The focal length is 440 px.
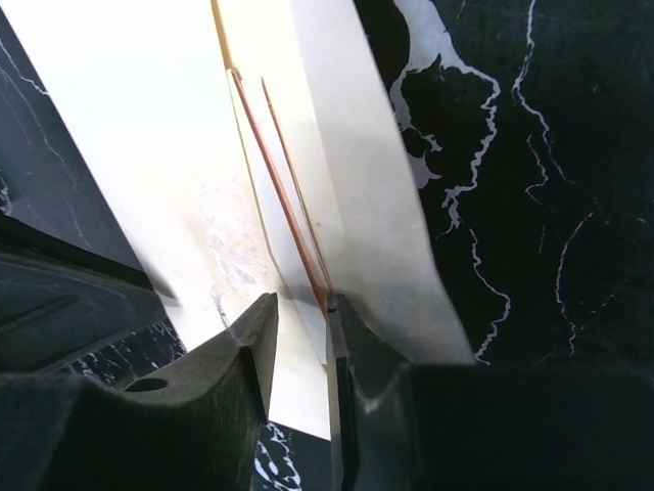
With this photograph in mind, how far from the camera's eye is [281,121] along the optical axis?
116 millimetres

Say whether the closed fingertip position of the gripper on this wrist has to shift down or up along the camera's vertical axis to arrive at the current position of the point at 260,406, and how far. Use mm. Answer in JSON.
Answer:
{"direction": "down", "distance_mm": 24}

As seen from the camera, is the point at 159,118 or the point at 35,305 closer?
the point at 159,118

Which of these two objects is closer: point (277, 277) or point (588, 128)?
point (588, 128)

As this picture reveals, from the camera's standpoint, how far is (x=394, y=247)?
120mm

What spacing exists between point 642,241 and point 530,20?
0.05m

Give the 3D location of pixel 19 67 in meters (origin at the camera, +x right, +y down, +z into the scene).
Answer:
(-0.122, -0.071, 0.173)

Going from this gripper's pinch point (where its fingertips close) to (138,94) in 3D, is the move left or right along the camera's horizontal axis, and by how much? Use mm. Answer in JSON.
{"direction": "left", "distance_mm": 50}

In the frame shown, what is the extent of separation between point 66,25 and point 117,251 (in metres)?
0.11

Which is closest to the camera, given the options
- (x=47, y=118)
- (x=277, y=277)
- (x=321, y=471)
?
(x=277, y=277)

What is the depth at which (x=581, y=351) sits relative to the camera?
0.370 feet

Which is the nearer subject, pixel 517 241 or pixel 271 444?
pixel 517 241

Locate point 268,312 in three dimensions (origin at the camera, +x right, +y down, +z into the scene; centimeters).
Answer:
(-1.7, 2.0, 13.0)

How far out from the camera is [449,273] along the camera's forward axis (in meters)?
0.12

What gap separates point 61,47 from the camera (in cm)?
14.7

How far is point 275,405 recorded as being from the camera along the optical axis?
21.2cm

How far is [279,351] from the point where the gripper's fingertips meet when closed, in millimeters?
41

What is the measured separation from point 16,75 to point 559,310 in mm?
214

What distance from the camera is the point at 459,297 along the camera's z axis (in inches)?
4.87

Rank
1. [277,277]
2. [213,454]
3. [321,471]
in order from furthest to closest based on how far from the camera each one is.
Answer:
[321,471], [277,277], [213,454]

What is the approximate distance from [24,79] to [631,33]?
0.20 metres

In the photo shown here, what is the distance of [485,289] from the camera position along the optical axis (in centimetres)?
11.8

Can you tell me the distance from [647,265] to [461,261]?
0.131 feet

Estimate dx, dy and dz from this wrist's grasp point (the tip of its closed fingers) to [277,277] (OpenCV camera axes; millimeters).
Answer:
(-8, -8, 4)

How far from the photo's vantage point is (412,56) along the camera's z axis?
0.310ft

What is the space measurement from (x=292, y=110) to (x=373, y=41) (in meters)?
0.03

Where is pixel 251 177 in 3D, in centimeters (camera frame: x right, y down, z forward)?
(-2.2, -2.0, 13.2)
